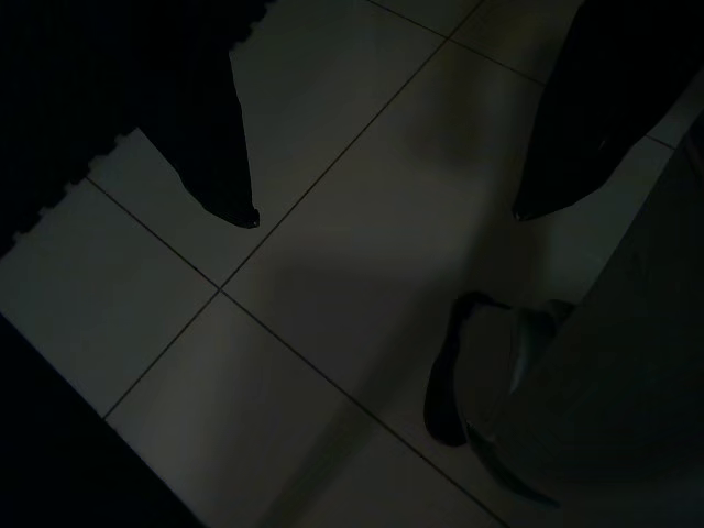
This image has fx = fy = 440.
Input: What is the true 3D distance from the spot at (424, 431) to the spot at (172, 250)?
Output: about 44 cm
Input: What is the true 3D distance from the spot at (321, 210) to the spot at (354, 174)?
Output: about 8 cm
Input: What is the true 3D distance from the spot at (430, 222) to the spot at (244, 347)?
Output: about 31 cm
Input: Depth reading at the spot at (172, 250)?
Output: about 66 cm
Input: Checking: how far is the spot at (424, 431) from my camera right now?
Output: about 54 cm
